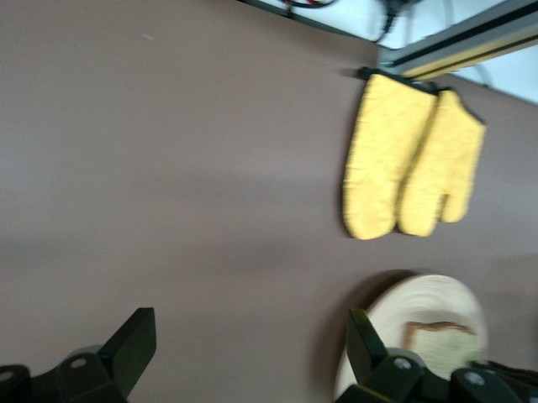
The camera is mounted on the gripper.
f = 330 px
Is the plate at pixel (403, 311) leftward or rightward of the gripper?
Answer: Right.
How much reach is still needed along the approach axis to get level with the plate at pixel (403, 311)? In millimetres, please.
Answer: 348 mm.
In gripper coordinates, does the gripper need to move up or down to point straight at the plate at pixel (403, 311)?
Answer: Down.
